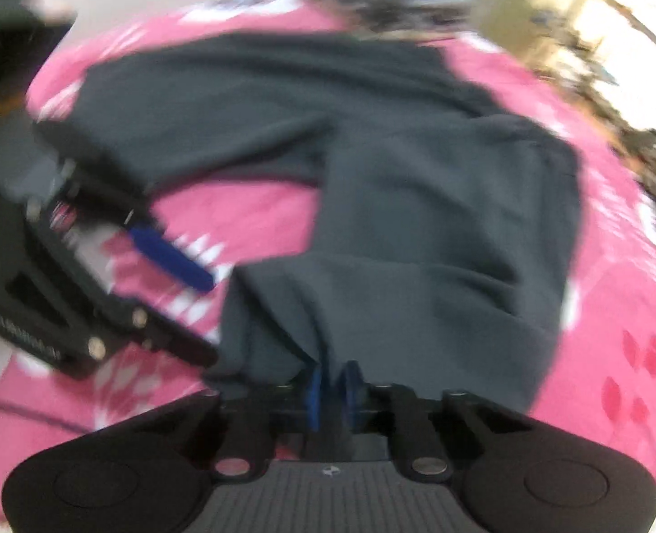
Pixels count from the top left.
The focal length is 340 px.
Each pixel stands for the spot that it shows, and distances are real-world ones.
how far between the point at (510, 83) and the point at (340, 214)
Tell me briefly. Around 0.463 meters.
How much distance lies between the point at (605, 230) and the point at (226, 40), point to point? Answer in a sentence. I get 0.514 meters.
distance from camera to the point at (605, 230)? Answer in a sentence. That's 0.323 meters.
